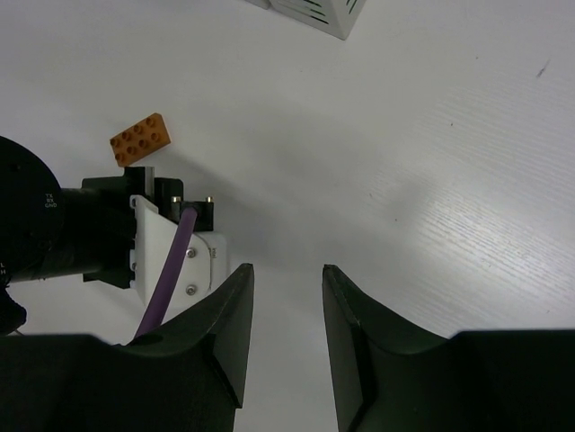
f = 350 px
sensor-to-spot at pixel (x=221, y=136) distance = 338 mm.
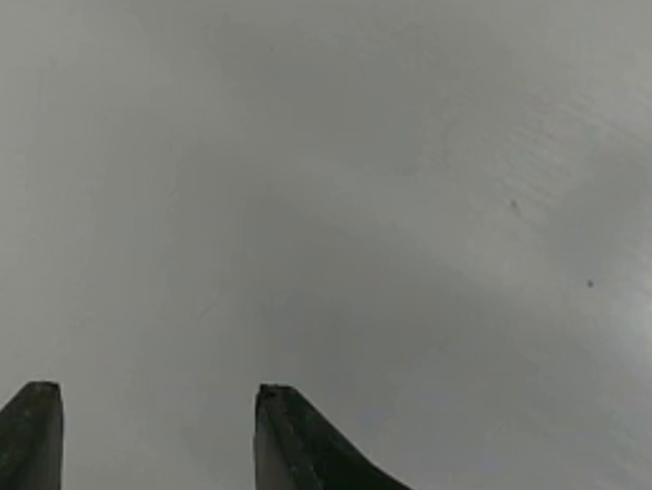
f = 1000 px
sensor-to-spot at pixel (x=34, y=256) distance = 329 mm.
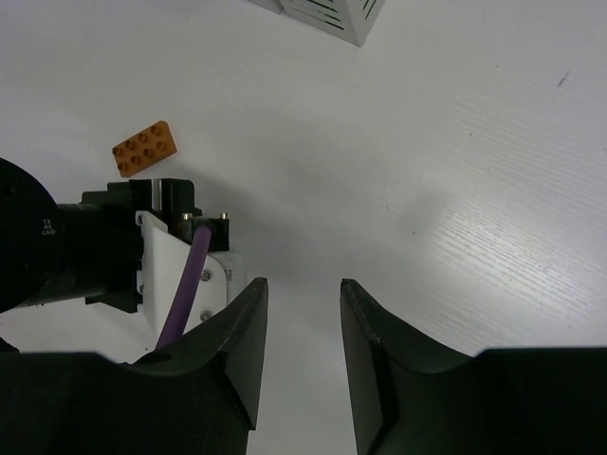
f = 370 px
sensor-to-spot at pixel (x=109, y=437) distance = 37 mm.
